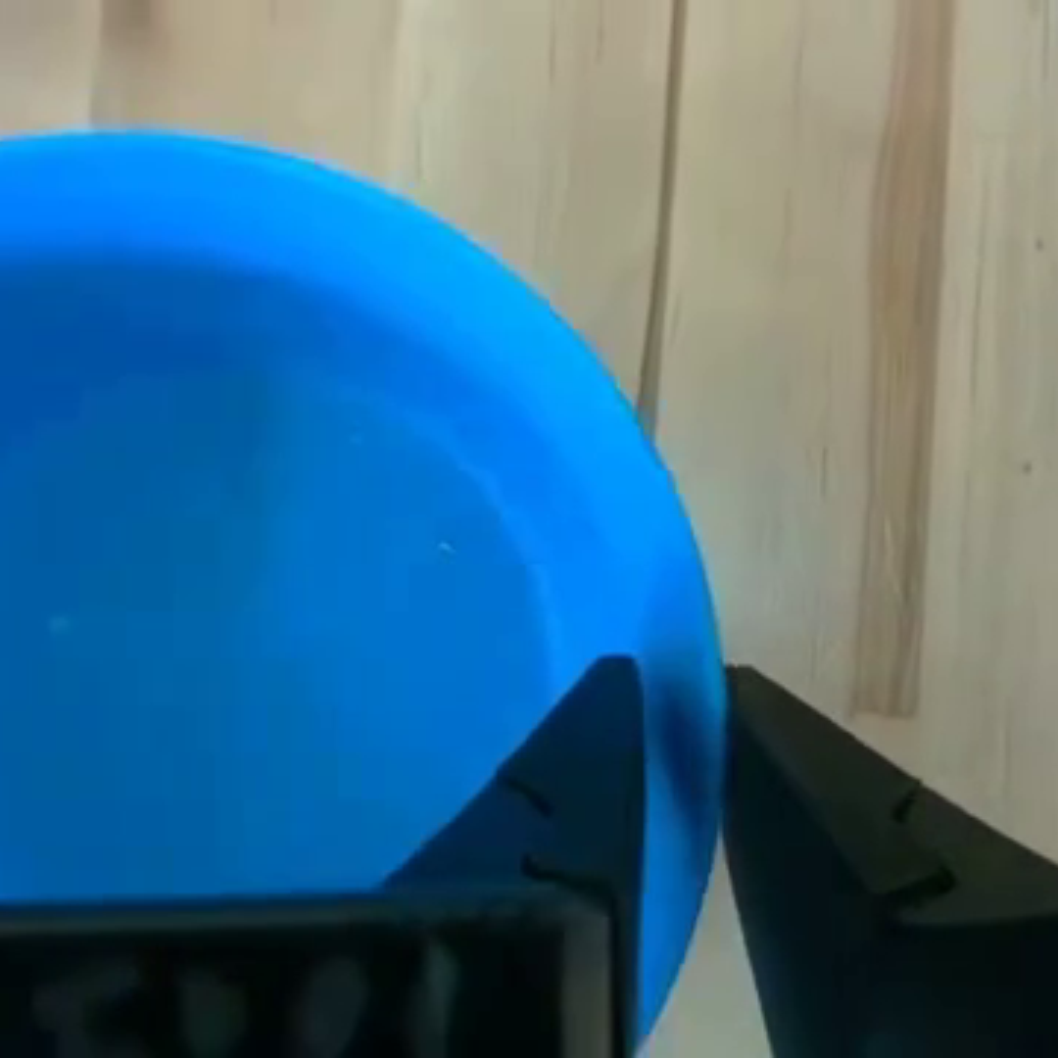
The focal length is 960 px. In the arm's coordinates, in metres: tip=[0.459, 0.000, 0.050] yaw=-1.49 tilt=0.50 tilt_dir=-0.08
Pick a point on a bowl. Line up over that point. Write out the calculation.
Bowl: pixel (160, 559)
Going straight down, the gripper lands at: (656, 698)
Offset right in the image ≈ -0.069 m
Offset up in the image ≈ 0.020 m
Image right, in the arm's axes = (cos(yaw), sin(yaw)) = (cos(-1.49), sin(-1.49)) = (0.081, -0.997)
Image up, in the arm's axes = (-sin(yaw), cos(yaw)) = (0.997, 0.081)
Move = offset right × image right + offset up × image up = -0.069 × (0.081, -0.997) + 0.020 × (0.997, 0.081) = (0.014, 0.070) m
Goal = tip + move = (0.459, 0.000) + (0.014, 0.070) = (0.473, 0.070) m
Length of the move = √(0.014² + 0.070²) = 0.071 m
Lined up before the move (within 0.02 m)? 0.071 ≥ 0.02, so no
